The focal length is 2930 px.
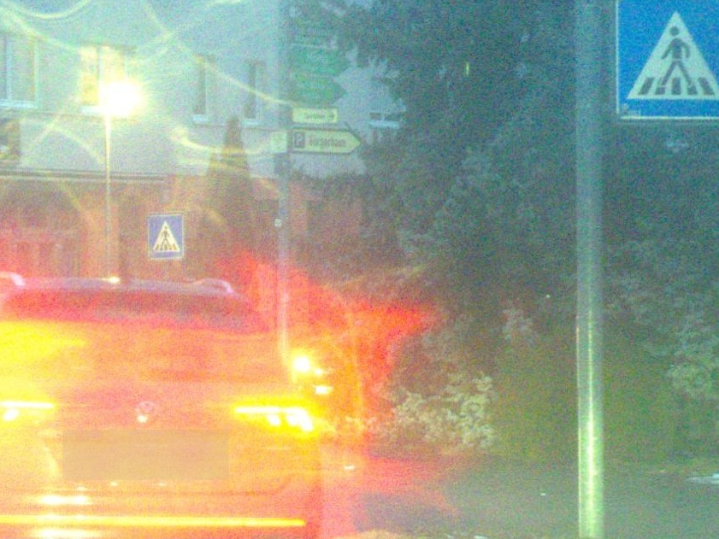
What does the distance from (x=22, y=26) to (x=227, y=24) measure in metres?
6.92

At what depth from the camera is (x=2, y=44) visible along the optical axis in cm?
5055

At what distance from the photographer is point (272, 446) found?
41.5ft

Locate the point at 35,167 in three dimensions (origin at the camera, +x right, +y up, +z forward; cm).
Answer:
(-566, 176, 5162)

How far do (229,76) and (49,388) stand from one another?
45.7 meters

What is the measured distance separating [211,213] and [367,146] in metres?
21.8

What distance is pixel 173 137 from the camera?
164 ft

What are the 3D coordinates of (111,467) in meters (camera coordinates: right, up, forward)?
(-1.05, -0.84, 12.51)

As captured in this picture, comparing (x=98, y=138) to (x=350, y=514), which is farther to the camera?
(x=98, y=138)

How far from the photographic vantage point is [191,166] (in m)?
50.0

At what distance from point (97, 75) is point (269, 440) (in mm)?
41018

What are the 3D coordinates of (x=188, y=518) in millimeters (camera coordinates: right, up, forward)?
(-729, -1061, 12546)

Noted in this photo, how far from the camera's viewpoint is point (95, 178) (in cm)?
5284

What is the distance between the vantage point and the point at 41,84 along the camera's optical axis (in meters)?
52.3

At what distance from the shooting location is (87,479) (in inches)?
494

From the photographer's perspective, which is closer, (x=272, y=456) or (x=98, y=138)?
(x=272, y=456)

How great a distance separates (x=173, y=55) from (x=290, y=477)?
4337 centimetres

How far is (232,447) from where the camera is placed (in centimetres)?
1264

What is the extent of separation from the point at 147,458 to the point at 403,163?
18.0 m

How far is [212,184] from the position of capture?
50.0 metres
